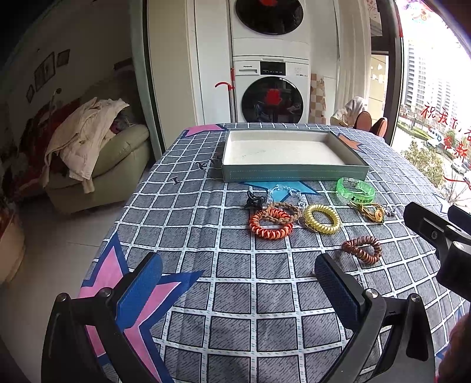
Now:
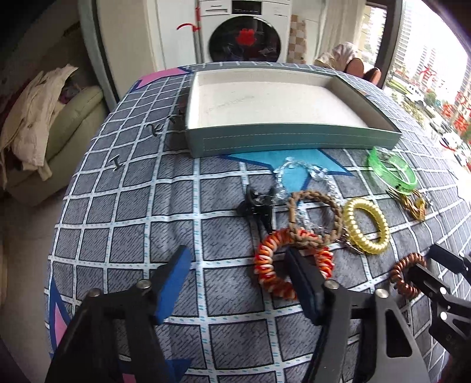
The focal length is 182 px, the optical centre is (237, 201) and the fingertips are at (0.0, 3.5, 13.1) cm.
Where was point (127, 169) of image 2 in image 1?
[183, 184]
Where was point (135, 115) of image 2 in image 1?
[187, 155]
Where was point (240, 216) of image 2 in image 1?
[246, 209]
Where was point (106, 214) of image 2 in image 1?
[167, 204]
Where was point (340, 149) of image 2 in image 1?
[316, 181]
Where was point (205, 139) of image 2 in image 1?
[232, 171]
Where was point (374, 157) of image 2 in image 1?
[340, 184]
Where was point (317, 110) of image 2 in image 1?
[308, 158]
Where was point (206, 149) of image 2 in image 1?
[232, 177]
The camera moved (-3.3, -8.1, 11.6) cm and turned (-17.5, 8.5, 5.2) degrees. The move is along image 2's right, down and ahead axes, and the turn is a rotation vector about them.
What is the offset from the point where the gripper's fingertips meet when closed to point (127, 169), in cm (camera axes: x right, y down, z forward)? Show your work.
Same point in image 1: (183, 184)
Lens distortion: too large to triangulate
Depth by eye ≈ 17.3 cm
Right of the camera ≈ -12.2 cm
Down from the camera ≈ -3.5 cm
Offset = (right, down, depth) - fingertips = (-12.2, -3.5, 17.3) - (0.0, 3.5, 13.1) = (-12.2, -7.0, 4.2) cm
Between the fingers? no
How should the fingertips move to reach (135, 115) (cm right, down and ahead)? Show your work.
Same point in image 1: (187, 155)
Lens distortion: too large to triangulate
Depth by eye ≈ 24.1 cm
Right of the camera ≈ -16.8 cm
Down from the camera ≈ -14.2 cm
Offset = (right, down, depth) - fingertips = (-16.8, -14.2, 24.1) - (0.0, 3.5, 13.1) = (-16.8, -17.7, 11.0) cm
Between the fingers? no
